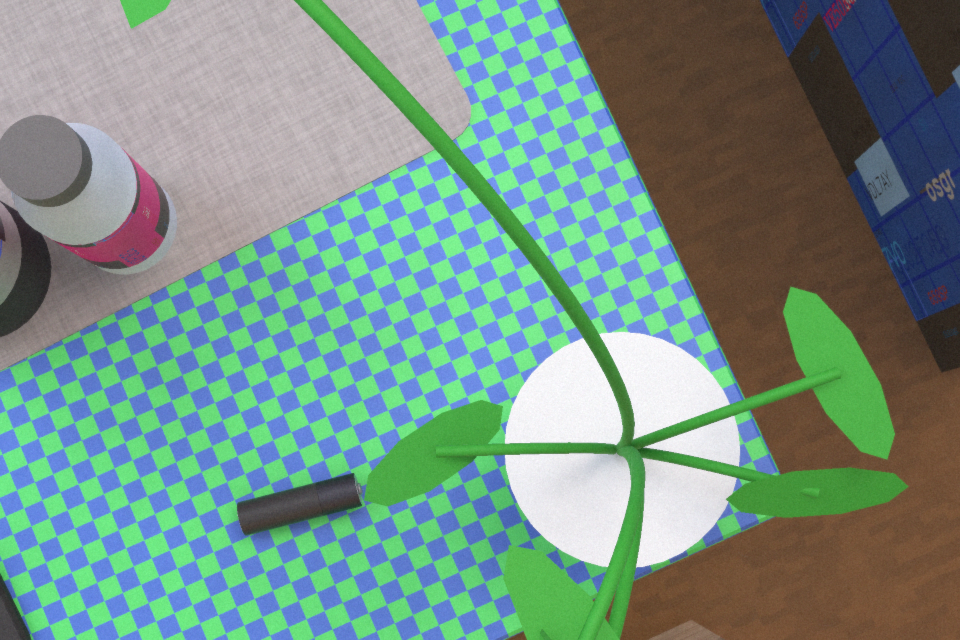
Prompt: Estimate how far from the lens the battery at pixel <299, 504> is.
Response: 59.0 centimeters

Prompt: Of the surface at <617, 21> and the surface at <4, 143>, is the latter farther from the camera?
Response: No

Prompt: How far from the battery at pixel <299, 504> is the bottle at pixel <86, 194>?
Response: 15.7 centimeters

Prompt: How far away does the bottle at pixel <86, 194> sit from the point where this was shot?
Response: 51.4 centimeters

